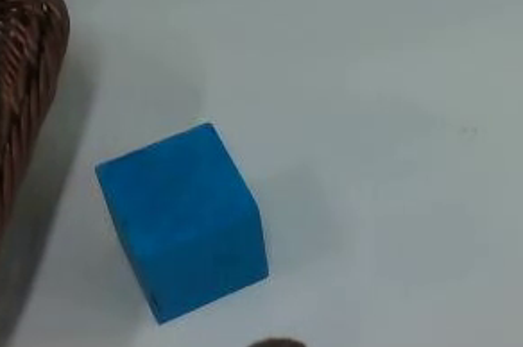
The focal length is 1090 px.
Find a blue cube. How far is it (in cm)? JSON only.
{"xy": [183, 220], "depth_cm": 40.6}
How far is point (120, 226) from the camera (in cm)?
41.2
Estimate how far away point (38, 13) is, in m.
0.452
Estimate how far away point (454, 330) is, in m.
0.431
